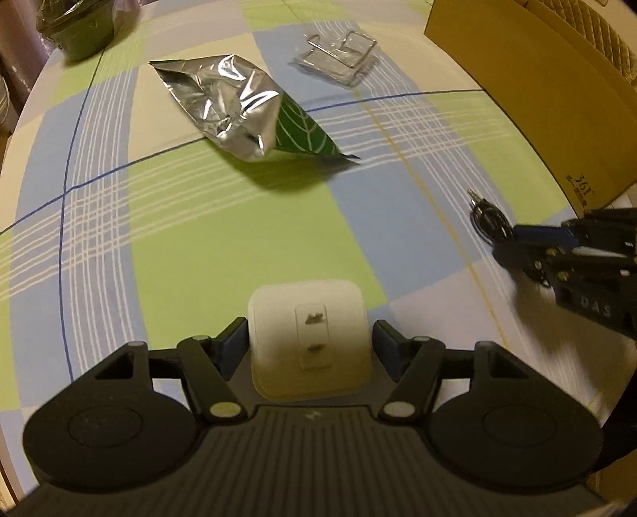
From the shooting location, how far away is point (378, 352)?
132 mm

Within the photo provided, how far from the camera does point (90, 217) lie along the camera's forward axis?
0.19 meters

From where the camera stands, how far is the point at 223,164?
213 millimetres

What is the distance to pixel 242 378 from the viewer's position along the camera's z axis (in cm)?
15.3

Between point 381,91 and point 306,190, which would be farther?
point 381,91

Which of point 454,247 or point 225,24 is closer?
point 454,247

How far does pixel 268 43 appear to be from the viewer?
0.930 feet

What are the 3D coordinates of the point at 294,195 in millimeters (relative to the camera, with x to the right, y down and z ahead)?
(-13, -40, 205)

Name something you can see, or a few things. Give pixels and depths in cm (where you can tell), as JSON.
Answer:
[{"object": "brown cardboard box", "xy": [537, 92], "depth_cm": 21.1}, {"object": "white plug adapter", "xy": [308, 334], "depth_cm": 13.3}, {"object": "bagged wire rack", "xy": [339, 55]}]

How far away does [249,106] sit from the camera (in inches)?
6.93

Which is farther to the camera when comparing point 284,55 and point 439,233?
point 284,55

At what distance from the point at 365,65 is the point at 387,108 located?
2.69 inches

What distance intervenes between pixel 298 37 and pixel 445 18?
203 millimetres

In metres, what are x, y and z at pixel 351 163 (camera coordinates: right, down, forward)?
(0.030, -0.069, 0.220)

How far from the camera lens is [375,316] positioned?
175 millimetres

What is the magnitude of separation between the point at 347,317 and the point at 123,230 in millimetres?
170

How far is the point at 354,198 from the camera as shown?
208mm

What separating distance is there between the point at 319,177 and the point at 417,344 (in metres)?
0.14
